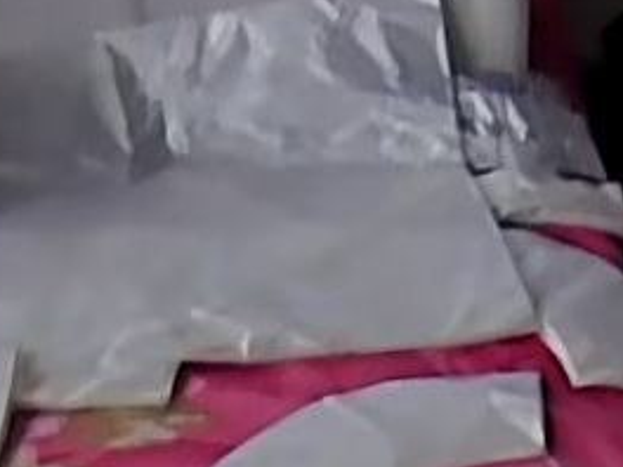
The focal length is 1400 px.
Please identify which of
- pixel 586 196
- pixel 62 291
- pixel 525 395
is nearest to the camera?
pixel 525 395

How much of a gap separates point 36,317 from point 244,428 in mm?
129

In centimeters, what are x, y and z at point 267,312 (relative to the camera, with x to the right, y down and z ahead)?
(-2.2, 4.0, 71.5)

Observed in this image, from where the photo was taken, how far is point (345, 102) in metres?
0.856

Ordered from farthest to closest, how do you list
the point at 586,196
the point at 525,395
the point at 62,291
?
the point at 586,196 → the point at 62,291 → the point at 525,395

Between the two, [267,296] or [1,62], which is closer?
[267,296]

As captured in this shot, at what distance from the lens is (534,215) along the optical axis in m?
0.814

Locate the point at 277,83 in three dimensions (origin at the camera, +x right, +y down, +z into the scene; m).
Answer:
(-0.020, -0.091, 0.859)

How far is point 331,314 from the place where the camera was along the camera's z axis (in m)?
0.716

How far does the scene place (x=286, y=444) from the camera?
0.619 m

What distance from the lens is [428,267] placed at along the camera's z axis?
75.2 cm

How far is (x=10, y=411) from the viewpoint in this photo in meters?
0.649

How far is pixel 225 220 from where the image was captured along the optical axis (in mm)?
776

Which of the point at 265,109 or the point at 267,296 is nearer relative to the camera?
the point at 267,296

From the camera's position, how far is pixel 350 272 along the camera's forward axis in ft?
2.444

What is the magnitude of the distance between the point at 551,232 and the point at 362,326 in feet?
0.465

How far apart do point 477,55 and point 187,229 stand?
29.8 centimetres

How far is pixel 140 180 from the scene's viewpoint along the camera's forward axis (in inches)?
32.53

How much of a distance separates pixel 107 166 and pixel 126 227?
67mm

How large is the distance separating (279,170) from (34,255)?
16.4 centimetres

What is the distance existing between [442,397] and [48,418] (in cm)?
18.1

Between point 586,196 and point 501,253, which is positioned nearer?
point 501,253

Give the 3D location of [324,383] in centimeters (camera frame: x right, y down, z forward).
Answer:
(0.6, 7.1, 66.0)
